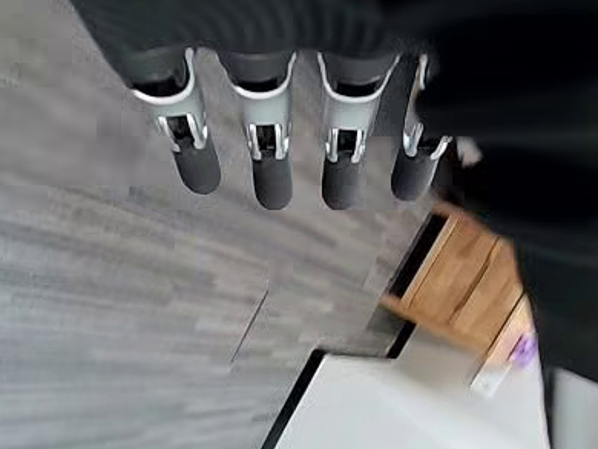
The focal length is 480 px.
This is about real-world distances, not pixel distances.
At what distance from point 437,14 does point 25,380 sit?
0.857 meters

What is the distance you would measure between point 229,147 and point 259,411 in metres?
0.758

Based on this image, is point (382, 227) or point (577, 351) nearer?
point (577, 351)

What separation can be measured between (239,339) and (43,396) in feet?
1.350

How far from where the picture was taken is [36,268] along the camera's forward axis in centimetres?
68.0

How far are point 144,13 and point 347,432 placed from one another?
129.5 cm

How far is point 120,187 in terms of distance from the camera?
0.724m

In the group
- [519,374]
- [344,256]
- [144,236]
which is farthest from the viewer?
[519,374]

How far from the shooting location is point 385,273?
140.5cm

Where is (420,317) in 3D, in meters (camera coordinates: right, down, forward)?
(0.356, 0.273, 1.370)

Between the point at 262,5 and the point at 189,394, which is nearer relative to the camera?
the point at 262,5

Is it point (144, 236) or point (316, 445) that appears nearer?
point (144, 236)

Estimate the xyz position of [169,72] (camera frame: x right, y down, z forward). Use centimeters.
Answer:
(-2.9, -3.4, 11.4)

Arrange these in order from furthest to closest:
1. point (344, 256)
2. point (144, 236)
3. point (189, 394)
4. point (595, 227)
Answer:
point (344, 256) > point (189, 394) > point (144, 236) > point (595, 227)

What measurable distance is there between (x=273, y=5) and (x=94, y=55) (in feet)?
2.045

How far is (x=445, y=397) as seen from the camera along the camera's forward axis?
1.459m

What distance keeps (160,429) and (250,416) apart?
0.291 metres

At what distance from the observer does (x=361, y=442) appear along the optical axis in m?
1.203

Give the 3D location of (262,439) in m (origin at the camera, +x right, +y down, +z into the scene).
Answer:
(-0.105, 0.621, 1.322)

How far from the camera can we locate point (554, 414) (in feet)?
0.341

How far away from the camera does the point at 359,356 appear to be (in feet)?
5.031

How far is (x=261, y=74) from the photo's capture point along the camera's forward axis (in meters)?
0.131

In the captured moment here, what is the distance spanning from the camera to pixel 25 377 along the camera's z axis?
2.424ft
